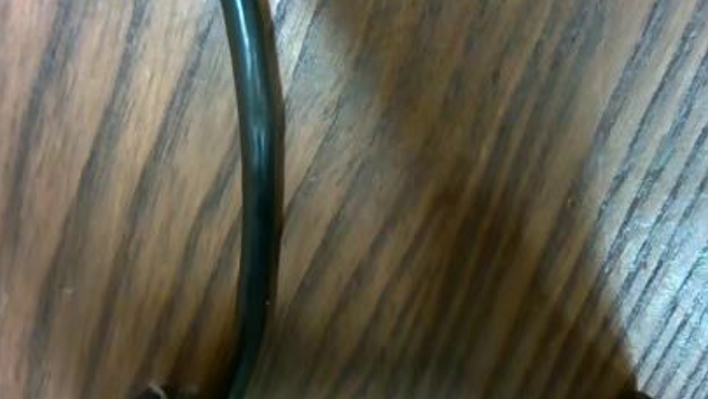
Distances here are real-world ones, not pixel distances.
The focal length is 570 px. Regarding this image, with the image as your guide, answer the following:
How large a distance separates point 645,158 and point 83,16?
0.263 ft

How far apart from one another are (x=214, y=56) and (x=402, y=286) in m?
0.04

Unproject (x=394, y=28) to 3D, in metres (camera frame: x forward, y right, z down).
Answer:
(0.076, 0.006, -0.023)

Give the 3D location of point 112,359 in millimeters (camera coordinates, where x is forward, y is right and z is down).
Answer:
(99, -40, 27)

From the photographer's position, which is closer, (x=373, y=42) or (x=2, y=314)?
(x=373, y=42)

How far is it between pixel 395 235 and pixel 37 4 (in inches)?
2.29

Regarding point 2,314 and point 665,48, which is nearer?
point 665,48

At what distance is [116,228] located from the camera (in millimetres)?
91

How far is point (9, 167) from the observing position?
0.293ft

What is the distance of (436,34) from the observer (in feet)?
0.25

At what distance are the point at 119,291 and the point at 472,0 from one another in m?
0.07

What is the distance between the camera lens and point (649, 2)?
2.77 inches

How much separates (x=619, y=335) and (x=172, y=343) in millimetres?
73

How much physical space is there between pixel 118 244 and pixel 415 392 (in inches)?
2.10

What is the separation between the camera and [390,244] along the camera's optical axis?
0.282 ft

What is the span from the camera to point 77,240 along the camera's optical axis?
0.09 meters

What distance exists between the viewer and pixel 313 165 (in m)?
0.08

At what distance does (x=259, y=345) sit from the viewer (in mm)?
94

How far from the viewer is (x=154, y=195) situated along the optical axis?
0.09 m

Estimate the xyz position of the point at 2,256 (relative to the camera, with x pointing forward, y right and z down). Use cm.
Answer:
(9.5, -5.5, 0.9)
